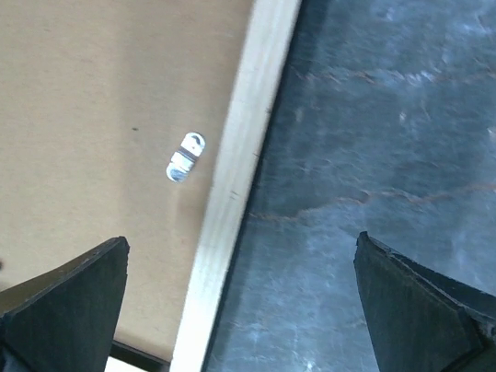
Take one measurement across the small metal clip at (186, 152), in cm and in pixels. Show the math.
True span: about 2.3 cm
Endpoints: (171, 178), (199, 134)
Apparent span = sqrt((199 - 171)^2 + (178 - 134)^2) = 52 px
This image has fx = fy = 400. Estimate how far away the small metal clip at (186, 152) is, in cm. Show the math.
Depth = focal length * true span / apparent span = 400 * 2.3 / 52 = 17.7 cm
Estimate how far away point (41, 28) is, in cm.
17.0
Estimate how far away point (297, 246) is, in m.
0.18
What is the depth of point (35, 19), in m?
0.17
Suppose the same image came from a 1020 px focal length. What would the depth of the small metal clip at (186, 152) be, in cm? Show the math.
Depth = focal length * true span / apparent span = 1020 * 2.3 / 52 = 45.1 cm
